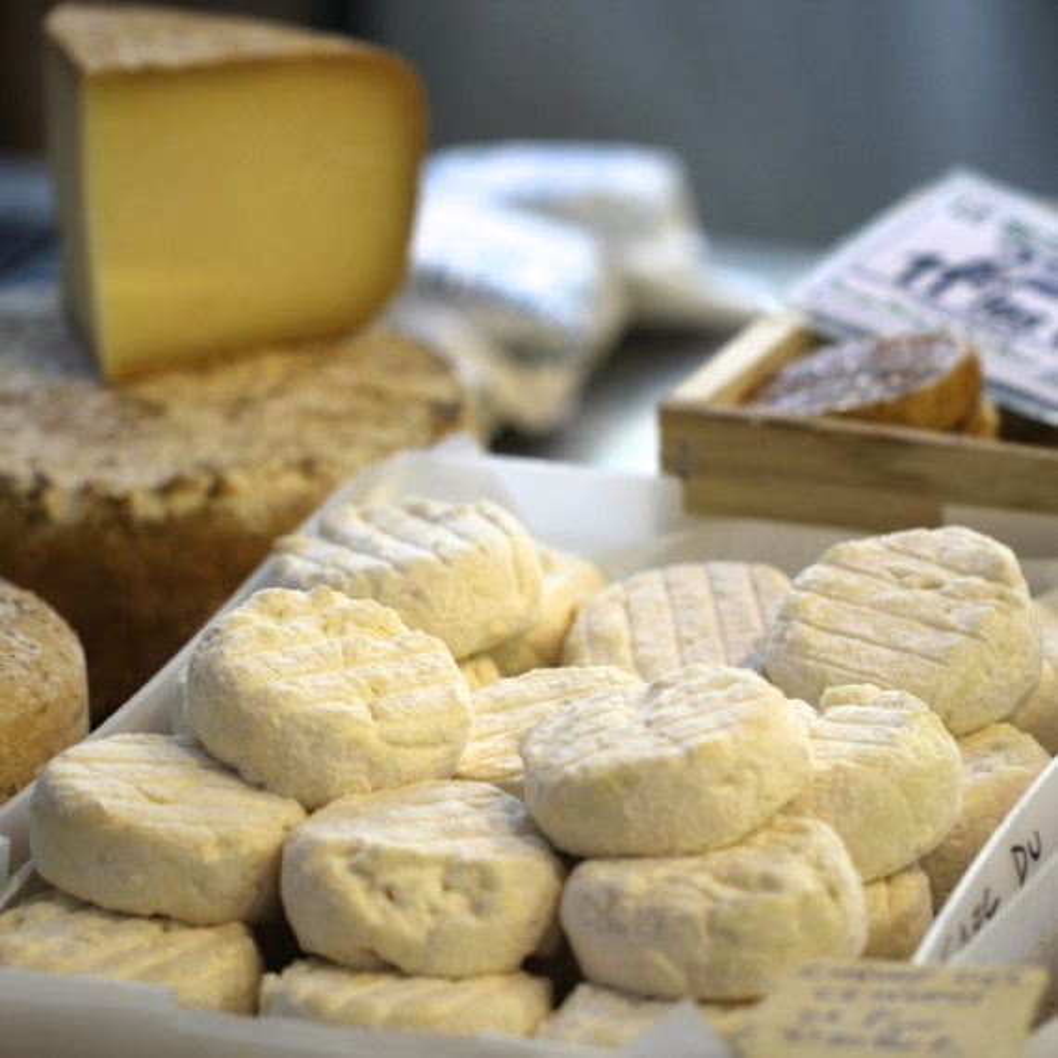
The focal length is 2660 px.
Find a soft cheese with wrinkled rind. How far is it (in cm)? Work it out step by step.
Location: (717, 914)
Edge pixels: (568, 936), (862, 888)
Size in pixels = sqrt((862 - 568)^2 + (936 - 888)^2) = 298 px
True size ≈ 6.3 cm
Depth = focal length * true size / size in pixels = 2660 * 6.3 / 298 = 56.2 cm
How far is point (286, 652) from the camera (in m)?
0.630
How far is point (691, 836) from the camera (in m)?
0.575
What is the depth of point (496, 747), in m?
0.641
